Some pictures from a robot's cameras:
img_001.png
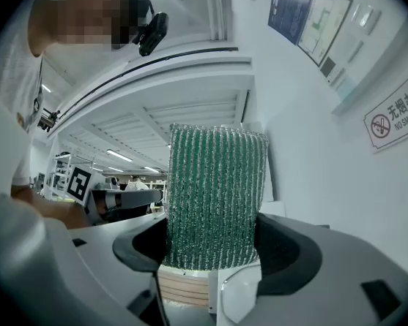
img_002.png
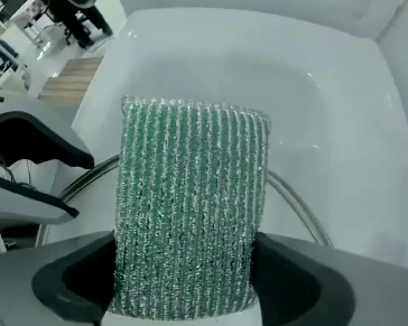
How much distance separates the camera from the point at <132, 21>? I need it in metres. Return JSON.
{"answer_m": 0.200}
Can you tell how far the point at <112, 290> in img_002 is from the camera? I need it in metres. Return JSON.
{"answer_m": 0.068}
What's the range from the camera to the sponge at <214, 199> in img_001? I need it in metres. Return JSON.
{"answer_m": 0.097}
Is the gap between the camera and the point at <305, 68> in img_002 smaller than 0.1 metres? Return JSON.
{"answer": false}
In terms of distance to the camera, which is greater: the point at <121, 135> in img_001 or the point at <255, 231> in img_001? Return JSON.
{"answer": "point at <121, 135> in img_001"}
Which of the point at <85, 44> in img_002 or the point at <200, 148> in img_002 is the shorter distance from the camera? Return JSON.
{"answer": "point at <200, 148> in img_002"}
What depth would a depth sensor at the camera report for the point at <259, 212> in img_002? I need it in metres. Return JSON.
{"answer_m": 0.080}
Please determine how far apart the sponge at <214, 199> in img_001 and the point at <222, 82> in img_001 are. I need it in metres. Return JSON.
{"answer_m": 1.505}
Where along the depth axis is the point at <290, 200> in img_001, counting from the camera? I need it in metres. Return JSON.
{"answer_m": 0.550}
